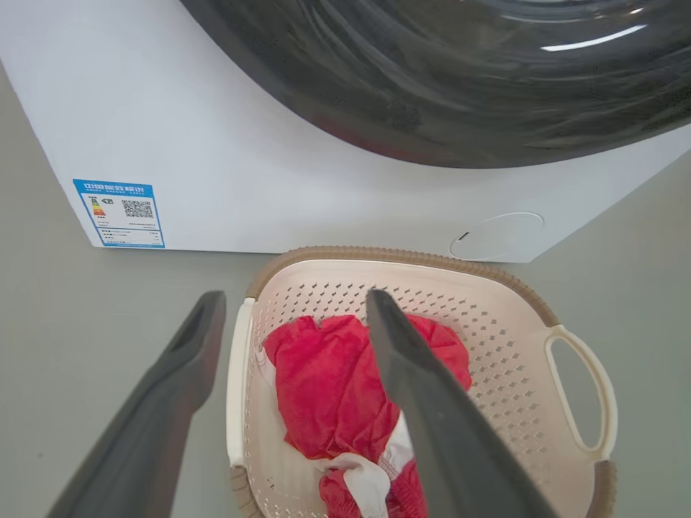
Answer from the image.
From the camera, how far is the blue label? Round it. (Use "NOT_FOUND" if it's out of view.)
33 cm.

